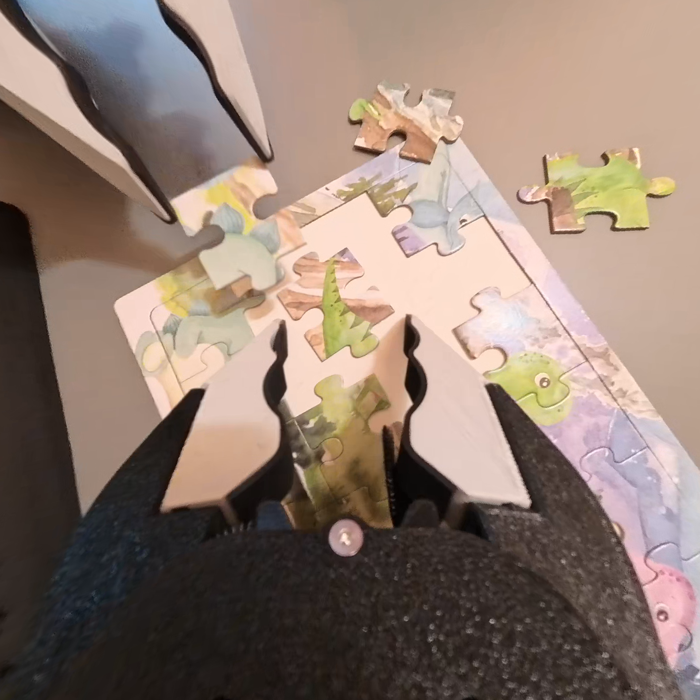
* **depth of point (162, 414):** 156 millimeters
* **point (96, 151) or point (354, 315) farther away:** Point (354, 315)
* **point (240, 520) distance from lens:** 66 millimeters
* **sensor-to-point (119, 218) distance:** 173 millimeters
